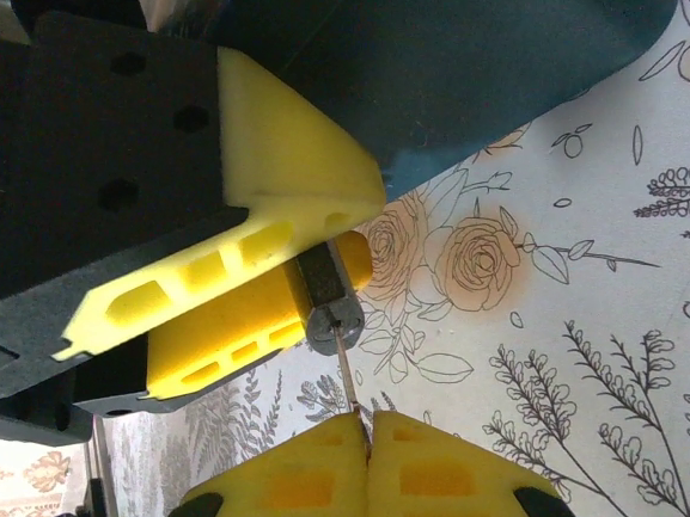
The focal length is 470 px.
In this photo, of the point at column 439, row 228 and the point at column 632, row 164, the more distant one is the point at column 439, row 228.
The z-distance from the camera to the point at column 539, row 23 is eighty-six millimetres.
The point at column 185, row 447 appears at a camera distance of two hundred ninety-four millimetres.
Of the point at column 142, row 406 and the point at column 307, row 404, the camera is closer to the point at column 142, row 406.
Seen from the camera, the point at column 194, row 65 lies at a depth of eighty-three millimetres.
The direct distance between the point at column 632, row 164 and the point at column 185, row 447 works out to two hundred ninety millimetres.
